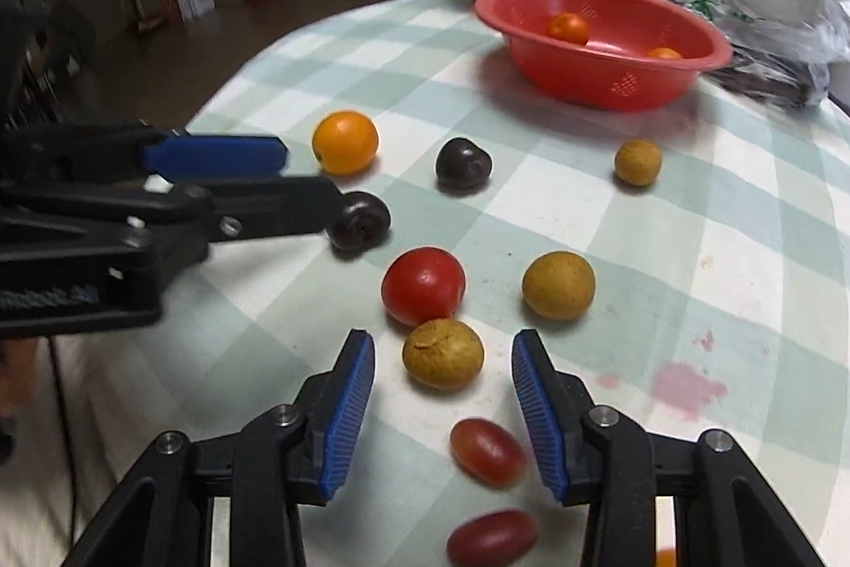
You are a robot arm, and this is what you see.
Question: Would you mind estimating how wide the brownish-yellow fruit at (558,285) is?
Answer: Somewhere near 28 millimeters.

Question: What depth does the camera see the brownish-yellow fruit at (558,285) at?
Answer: It's about 142 millimeters away.

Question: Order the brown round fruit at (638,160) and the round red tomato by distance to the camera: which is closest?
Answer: The round red tomato is nearer.

